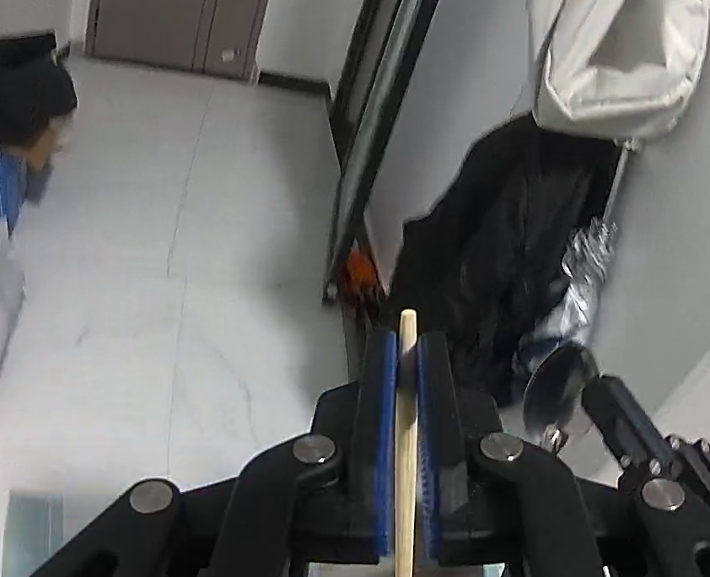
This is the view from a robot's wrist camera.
(1) Roughly how much farther back than the spot at pixel [288, 511] is the spot at pixel [567, 191]?
1) 29 centimeters
2) 45 centimeters
Solution: 2)
(2) Roughly how much farther back than the spot at pixel [526, 101] is the spot at pixel [346, 37]?
1) 29 centimeters
2) 50 centimeters
3) 148 centimeters
4) 86 centimeters
Solution: 3)
(3) Roughly how much farther back than the spot at pixel [366, 455] is the spot at pixel [180, 256]?
1) 43 centimeters
2) 72 centimeters
3) 121 centimeters
Solution: 3)
(4) How far away does the spot at pixel [544, 174] sit from the point where this was shot?
1) 52 centimeters
2) 13 centimeters
3) 26 centimeters
Solution: 1)
